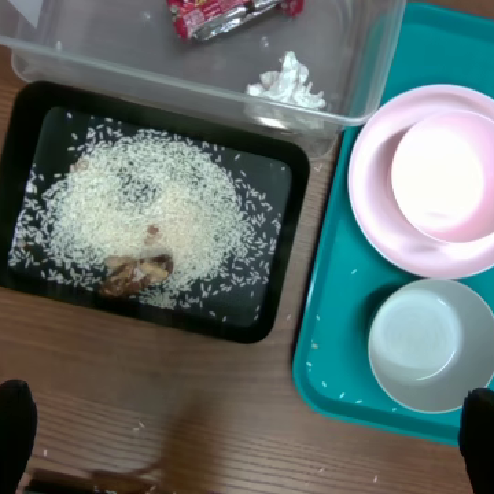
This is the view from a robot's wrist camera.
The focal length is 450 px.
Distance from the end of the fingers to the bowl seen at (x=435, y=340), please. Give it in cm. 39.1 cm
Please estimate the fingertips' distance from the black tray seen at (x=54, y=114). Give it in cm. 41.4 cm
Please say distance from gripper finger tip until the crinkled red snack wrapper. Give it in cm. 38.2 cm
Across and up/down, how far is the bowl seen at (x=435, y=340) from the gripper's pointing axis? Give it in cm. right 18.3 cm; down 20.1 cm
